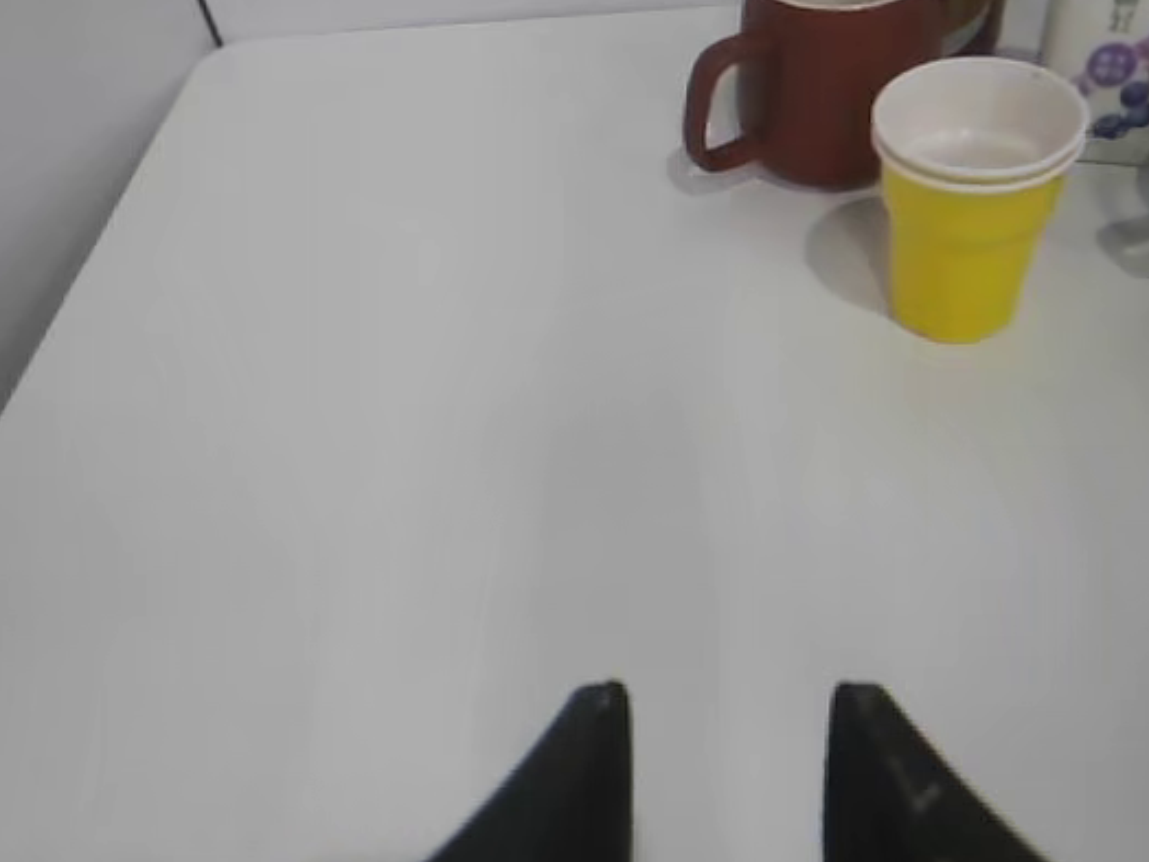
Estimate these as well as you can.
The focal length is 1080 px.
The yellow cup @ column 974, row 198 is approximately 6 centimetres in width.
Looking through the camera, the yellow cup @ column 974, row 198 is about 36 centimetres away.
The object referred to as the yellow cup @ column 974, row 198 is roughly 10 centimetres long.
